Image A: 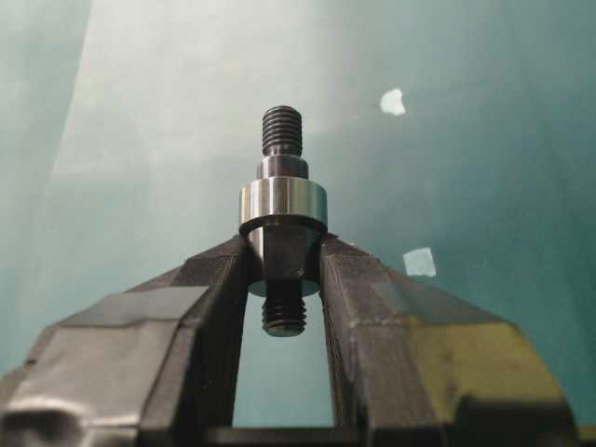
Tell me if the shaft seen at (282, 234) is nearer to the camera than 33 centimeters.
yep

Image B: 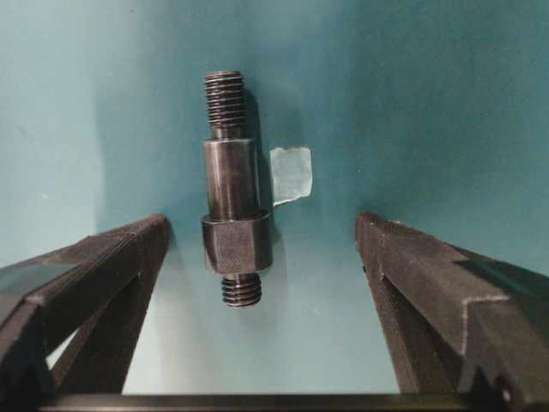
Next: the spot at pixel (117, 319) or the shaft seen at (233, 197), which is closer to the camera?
the spot at pixel (117, 319)

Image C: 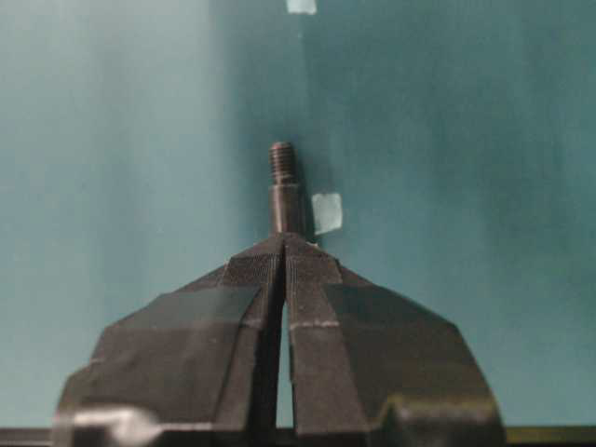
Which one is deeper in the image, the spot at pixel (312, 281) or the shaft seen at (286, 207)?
the shaft seen at (286, 207)

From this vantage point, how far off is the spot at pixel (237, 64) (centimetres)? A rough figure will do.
26 centimeters

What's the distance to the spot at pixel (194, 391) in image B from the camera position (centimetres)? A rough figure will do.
18 centimeters

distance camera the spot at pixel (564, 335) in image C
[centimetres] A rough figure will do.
26 centimeters

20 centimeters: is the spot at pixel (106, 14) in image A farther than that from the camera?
yep

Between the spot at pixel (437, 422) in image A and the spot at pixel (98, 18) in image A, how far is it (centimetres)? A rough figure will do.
34 centimeters

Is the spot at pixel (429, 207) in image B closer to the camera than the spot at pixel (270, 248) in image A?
nope

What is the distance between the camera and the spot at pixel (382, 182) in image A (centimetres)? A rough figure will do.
26 centimeters

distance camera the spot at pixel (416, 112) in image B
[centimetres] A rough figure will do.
16 centimeters

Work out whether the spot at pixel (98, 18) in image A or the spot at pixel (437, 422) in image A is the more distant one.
the spot at pixel (98, 18) in image A

